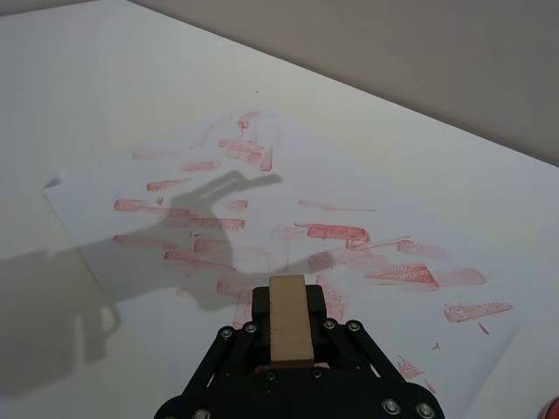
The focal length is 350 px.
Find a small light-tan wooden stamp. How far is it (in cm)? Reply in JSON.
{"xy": [292, 351], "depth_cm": 13.1}
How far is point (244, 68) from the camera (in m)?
0.40
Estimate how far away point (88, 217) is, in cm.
24.1
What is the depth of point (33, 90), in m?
0.38
